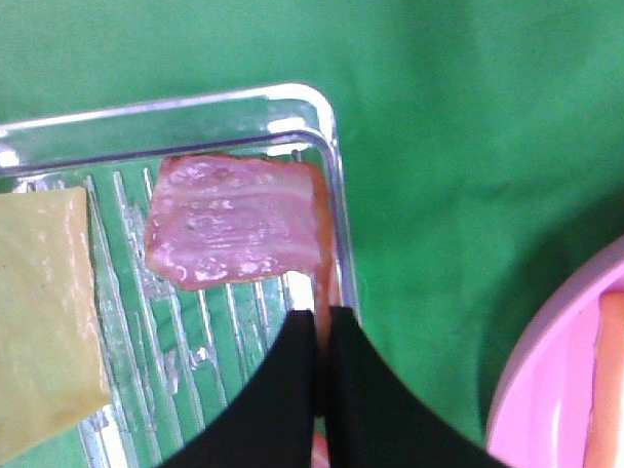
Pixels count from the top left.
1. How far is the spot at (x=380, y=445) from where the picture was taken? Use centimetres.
It's 6.7 centimetres away.
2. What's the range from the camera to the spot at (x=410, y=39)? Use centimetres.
16.2 centimetres or so.
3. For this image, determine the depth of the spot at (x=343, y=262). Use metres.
That's 0.186 metres.
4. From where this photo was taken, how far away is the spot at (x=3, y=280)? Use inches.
That's 6.7 inches.
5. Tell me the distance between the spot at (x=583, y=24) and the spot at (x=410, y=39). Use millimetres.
Somewhere around 54 millimetres.
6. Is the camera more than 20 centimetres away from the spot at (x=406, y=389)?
No
